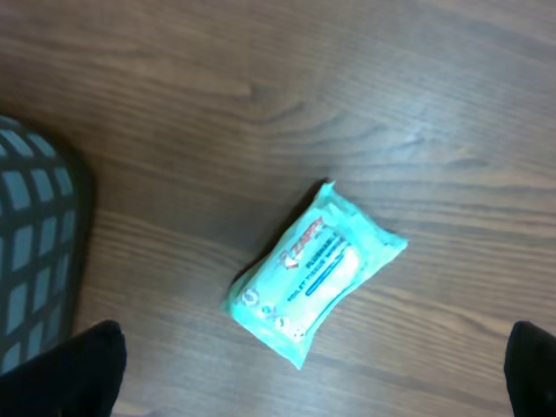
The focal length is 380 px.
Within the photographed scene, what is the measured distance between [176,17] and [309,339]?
10.10 inches

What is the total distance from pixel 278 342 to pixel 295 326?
2.0 centimetres

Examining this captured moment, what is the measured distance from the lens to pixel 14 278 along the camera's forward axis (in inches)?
8.07

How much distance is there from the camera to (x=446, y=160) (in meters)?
0.278

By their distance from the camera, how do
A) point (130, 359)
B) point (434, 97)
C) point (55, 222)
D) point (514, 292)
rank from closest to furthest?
point (55, 222) < point (434, 97) < point (514, 292) < point (130, 359)

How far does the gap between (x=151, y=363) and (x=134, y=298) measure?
0.059 metres

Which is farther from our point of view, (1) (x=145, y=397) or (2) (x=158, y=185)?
(1) (x=145, y=397)

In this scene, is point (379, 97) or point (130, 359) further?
point (130, 359)

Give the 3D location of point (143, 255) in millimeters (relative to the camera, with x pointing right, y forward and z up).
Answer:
(-106, 308, -37)

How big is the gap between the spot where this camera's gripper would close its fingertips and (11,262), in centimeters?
17.5

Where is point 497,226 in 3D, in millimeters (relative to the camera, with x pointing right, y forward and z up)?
(175, 284, -14)

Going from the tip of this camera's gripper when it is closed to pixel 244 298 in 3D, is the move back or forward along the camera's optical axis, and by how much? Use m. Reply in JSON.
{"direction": "forward", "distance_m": 0.186}

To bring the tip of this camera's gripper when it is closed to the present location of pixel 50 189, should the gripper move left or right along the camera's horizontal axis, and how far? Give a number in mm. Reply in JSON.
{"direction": "left", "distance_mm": 138}

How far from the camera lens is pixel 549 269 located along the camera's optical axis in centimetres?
28.8

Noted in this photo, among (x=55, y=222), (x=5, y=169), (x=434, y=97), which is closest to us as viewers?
(x=5, y=169)

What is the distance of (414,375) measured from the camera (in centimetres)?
31.3

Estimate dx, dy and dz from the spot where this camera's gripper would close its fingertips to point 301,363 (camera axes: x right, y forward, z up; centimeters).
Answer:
(1.2, 20.0, -8.8)

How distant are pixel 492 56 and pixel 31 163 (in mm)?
308

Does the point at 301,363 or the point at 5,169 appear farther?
the point at 301,363

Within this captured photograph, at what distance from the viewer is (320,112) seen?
27.8 centimetres

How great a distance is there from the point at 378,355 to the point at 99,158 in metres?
0.273

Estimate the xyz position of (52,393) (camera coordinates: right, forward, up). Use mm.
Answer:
(-43, 75, -35)

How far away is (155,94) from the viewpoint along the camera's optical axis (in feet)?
0.932

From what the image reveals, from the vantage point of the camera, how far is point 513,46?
10.23 inches

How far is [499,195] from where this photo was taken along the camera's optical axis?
280 mm

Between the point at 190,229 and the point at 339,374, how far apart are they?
17.5 cm

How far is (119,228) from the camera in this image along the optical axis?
1.000 ft
